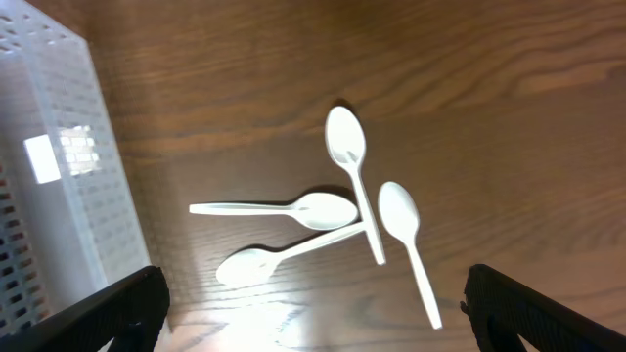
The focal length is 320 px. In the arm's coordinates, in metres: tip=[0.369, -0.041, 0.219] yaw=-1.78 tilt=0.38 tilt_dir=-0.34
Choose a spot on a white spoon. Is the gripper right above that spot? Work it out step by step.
White spoon: at (323, 210)
Where the gripper would land: (299, 196)
Error right in the image ≈ 0.024 m
Error up in the image ≈ -0.014 m
Image right, in the arm's axes = (cos(yaw), sin(yaw)) = (cos(-1.78), sin(-1.78)) = (-0.208, -0.978)
Image up, in the arm's axes = (-sin(yaw), cos(yaw)) = (0.978, -0.208)
Move = error right × image right + error up × image up = 0.024 × (-0.208, -0.978) + (-0.014) × (0.978, -0.208) = (-0.019, -0.021) m
Goal = tip + move = (0.369, -0.041) + (-0.019, -0.021) = (0.350, -0.062) m
Length of the move = √((-0.019)² + (-0.021)²) = 0.028 m
Lined up (within 0.02 m)? 0.028 ≥ 0.02, so no
